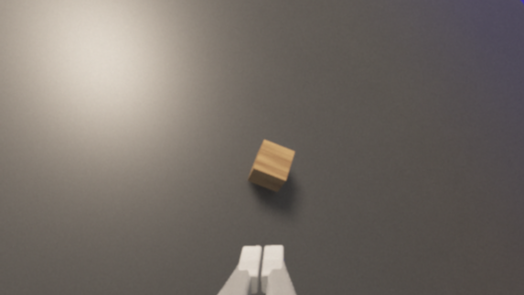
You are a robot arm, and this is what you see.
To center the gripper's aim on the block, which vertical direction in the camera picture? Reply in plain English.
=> Pointing the TCP at the block means moving it in the image up.
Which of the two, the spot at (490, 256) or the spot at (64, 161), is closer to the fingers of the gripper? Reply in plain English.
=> When the spot at (490, 256) and the spot at (64, 161) are compared by distance to the fingertips, the closer is the spot at (64, 161).
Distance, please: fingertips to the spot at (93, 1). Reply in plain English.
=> The spot at (93, 1) sits 25.2 cm from the gripper's fingertips.
